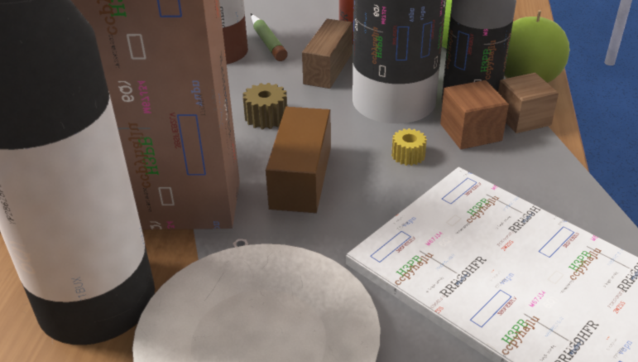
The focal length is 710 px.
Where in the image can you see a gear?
(409,147)

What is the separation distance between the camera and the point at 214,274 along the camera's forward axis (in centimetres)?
46.9

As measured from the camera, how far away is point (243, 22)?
0.70 meters

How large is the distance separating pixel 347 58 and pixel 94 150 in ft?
1.24

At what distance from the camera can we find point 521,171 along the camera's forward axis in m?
0.56

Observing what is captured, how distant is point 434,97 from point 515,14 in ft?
0.72

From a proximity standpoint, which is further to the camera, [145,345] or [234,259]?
[234,259]

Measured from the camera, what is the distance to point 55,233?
0.38 metres

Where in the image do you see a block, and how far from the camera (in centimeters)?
(299, 160), 51.7 centimeters

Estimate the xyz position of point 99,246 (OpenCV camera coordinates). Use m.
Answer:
(-0.123, 0.037, 0.401)

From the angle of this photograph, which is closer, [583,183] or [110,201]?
[110,201]

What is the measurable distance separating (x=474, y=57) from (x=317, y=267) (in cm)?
23.9

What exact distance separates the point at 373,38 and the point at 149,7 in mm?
219

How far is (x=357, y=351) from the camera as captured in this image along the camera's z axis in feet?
1.37

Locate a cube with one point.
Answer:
(473, 114)

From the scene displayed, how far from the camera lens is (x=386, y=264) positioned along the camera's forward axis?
1.560 ft

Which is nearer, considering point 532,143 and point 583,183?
point 583,183

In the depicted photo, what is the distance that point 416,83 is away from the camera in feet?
1.96

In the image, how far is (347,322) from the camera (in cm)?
43.6

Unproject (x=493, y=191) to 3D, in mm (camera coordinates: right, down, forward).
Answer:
(131, 8, 532)
